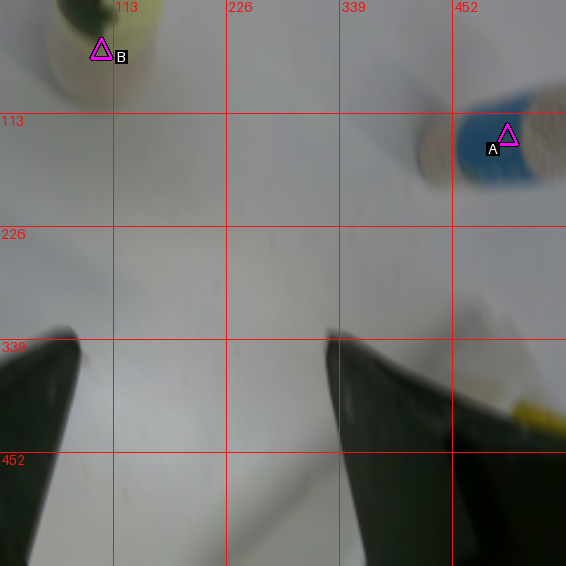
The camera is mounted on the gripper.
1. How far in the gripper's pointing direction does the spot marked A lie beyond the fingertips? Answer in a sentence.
The forward offset of the spot marked A from the gripper's fingertips along the approach axis is 7 in.
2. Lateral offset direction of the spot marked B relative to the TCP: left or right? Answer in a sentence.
The spot marked B is positioned to the gripper's left.
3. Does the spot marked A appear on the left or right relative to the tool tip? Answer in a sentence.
The spot marked A is positioned to the gripper's right.
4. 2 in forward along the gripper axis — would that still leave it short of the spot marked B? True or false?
True.
